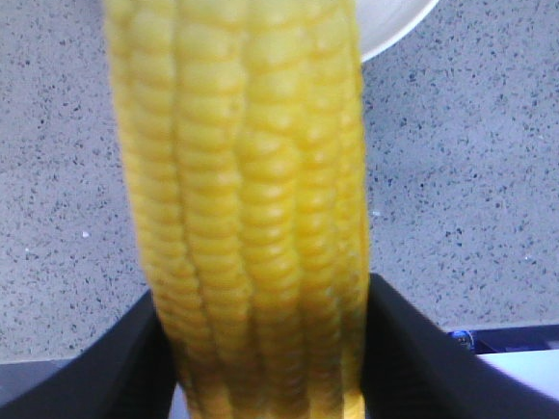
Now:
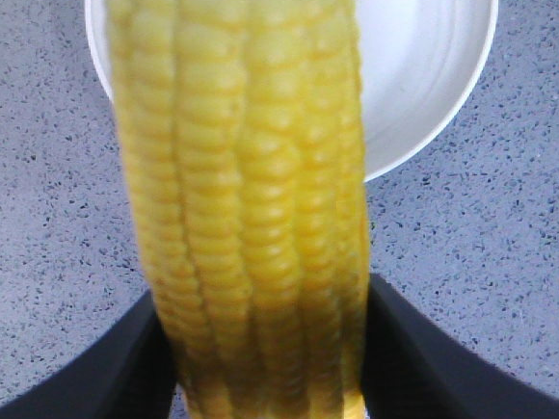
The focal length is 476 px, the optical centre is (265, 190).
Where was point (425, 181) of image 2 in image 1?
[412, 77]
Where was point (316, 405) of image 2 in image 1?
moved
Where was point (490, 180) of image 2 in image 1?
[475, 74]
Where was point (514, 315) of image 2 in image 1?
[498, 204]
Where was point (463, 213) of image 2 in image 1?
[448, 107]
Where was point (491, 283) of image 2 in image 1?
[476, 174]
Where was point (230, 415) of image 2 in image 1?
moved
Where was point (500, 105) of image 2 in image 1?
[485, 1]
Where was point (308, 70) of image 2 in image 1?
moved
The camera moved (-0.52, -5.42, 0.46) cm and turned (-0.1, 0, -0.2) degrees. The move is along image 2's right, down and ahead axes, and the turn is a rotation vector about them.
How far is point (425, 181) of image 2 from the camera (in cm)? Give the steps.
In image 1: (412, 77)
Lens distortion: small
Without the rotation = (412, 77) rotated by (0.1, 0, 0.2) degrees = (412, 77)
Disparity in y = 77 − 181 = -104 px
Pixels from centre = 77 − 190 = -113 px
Depth = (focal length × move down − pixels from centre × move ahead) / disparity = (476 × (-5.42) − (-113) × 0.46) / (-104) = (-2579.92 − (-51.98)) / (-104) = -2527.94 / (-104) = 24.3 cm
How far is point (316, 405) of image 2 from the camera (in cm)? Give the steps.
In image 1: it moved, so can't triangulate
Depth ≈ 9.8 cm
